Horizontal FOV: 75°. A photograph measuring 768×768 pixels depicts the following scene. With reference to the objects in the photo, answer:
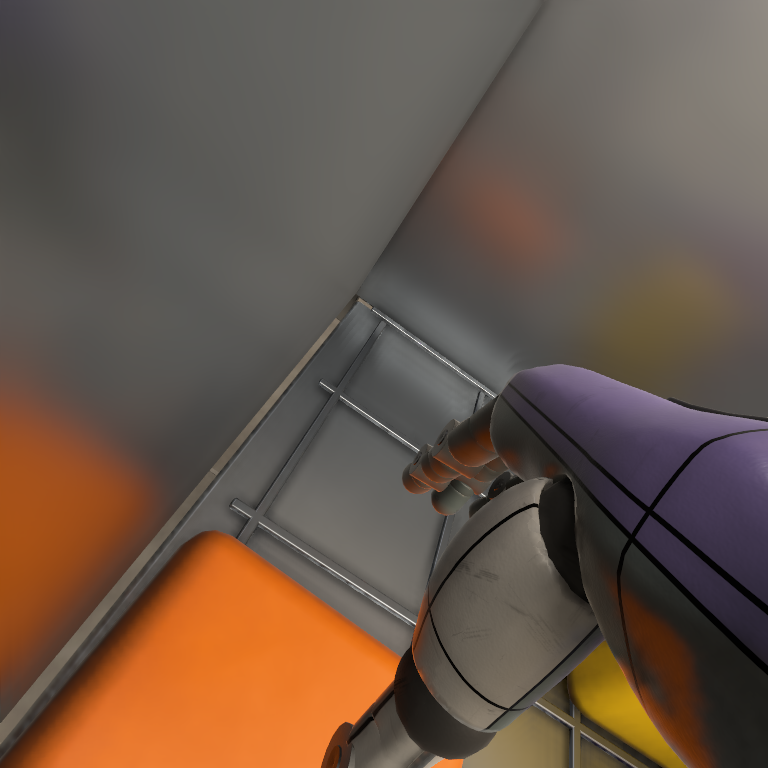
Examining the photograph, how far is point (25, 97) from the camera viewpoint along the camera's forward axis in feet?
0.127

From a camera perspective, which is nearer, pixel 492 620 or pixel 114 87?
pixel 114 87

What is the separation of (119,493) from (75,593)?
0.070 metres

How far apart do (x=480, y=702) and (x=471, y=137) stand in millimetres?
464

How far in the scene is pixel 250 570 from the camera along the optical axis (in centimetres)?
27.4

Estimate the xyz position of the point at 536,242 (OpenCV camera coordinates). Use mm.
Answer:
(148, -138, 488)

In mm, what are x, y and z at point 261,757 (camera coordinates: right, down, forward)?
(-55, 168, 226)

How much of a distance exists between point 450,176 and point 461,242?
0.065 meters

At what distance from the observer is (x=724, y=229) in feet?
1.427

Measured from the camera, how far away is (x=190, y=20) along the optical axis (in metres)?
0.050

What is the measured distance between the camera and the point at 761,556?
0.172 ft

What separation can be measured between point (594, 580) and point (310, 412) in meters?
0.377

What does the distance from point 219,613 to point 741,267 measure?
49.7cm

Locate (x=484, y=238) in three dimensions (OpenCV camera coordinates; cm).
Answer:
(10.0, -14.5, 50.1)

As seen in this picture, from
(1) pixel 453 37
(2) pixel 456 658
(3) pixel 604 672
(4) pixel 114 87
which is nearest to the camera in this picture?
(4) pixel 114 87

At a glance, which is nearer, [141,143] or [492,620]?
[141,143]

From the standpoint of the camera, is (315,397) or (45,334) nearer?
(45,334)

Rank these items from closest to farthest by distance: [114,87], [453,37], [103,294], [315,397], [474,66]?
[114,87]
[103,294]
[453,37]
[474,66]
[315,397]

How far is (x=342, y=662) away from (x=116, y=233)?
26.6 cm

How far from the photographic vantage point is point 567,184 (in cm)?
45.2

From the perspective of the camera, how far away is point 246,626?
0.256 meters

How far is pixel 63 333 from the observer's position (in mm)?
65

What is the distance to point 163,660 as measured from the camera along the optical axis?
22.9 cm
